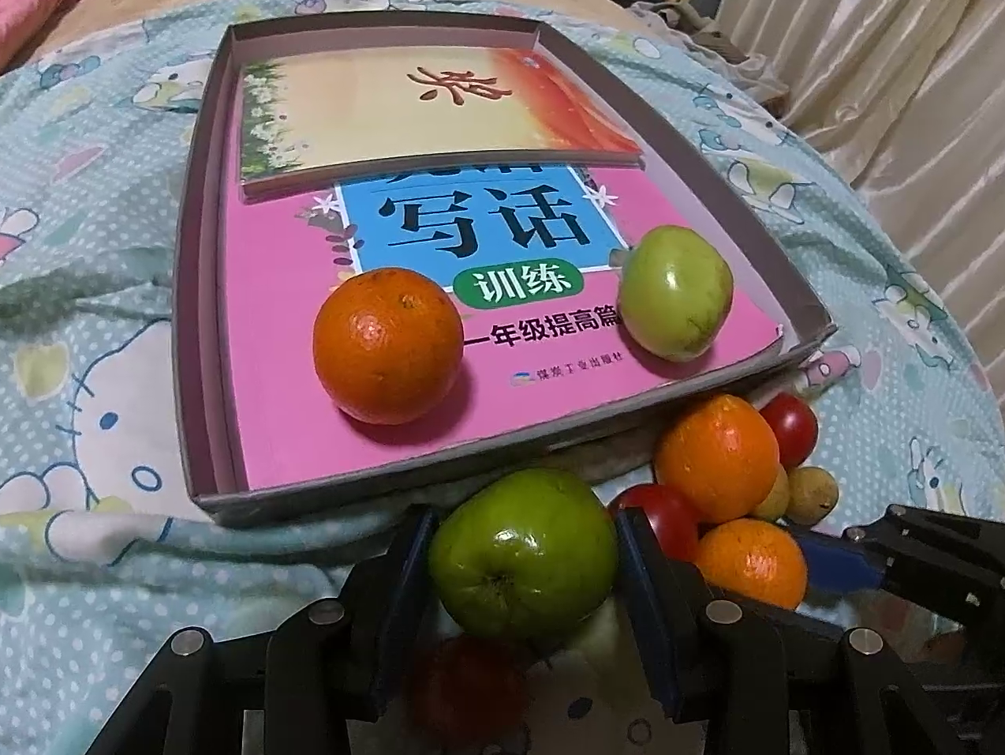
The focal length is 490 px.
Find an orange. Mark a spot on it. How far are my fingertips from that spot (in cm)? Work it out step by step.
Where the fingertips would meet: at (529, 520), depth: about 13.1 cm
Orange: at (388, 346), depth: about 10.9 cm
Ahead = object depth - fingertip depth = 10.9 - 13.1 = -2.2 cm
Right of the fingertips: about -3.3 cm
Down from the fingertips: about -4.6 cm
Straight-line distance = sqrt(ahead^2 + right^2 + down^2) = sqrt((-2.2)^2 + (-3.3)^2 + (-4.6)^2) = 6.1 cm
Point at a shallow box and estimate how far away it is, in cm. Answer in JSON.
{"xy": [185, 294], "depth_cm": 11.0}
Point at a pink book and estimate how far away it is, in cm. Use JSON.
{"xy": [288, 358], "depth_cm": 13.4}
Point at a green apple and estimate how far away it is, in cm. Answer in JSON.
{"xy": [523, 551], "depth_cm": 9.5}
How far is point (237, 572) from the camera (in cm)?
9.5
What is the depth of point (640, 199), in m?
0.231
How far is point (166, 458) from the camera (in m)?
0.109
